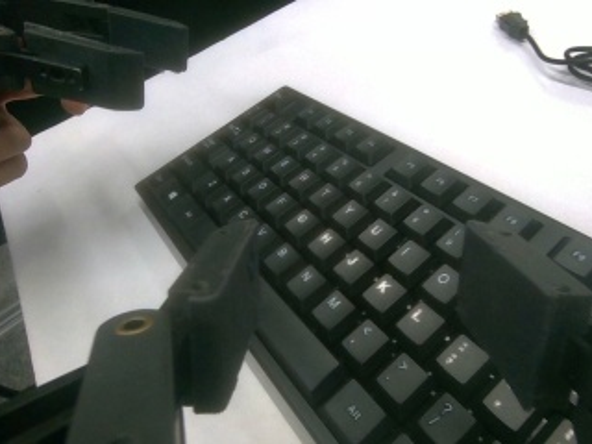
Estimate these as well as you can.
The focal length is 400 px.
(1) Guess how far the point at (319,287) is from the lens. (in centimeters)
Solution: 16.7 centimeters
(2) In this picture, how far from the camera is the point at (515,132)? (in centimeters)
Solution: 22.5 centimeters
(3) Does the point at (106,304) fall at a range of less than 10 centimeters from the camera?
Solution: no
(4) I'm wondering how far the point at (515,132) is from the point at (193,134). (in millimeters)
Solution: 226 millimeters
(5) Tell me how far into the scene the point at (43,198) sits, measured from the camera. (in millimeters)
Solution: 310 millimeters
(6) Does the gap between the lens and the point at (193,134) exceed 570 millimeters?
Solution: no
